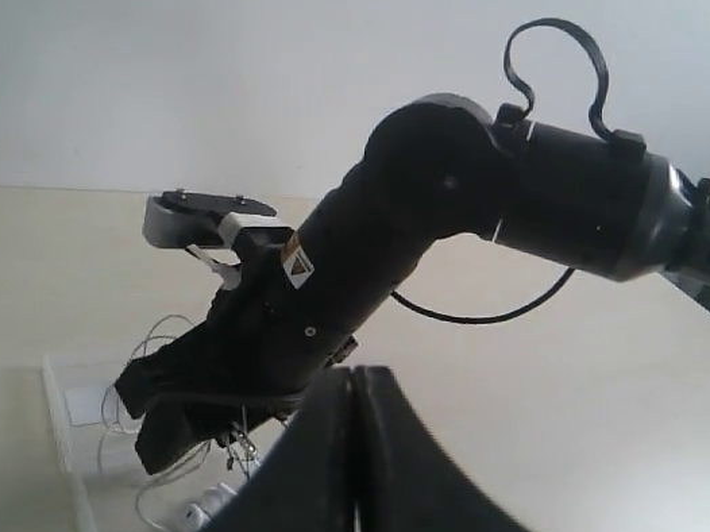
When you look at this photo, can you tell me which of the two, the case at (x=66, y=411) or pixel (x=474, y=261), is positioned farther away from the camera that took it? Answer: pixel (x=474, y=261)
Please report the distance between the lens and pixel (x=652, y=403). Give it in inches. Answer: 27.5in
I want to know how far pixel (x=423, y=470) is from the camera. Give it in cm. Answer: 8.3cm
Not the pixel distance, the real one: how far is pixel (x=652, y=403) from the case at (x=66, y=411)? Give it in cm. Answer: 55.9cm
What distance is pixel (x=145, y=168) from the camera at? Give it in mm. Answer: 685mm
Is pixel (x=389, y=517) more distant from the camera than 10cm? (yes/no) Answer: no
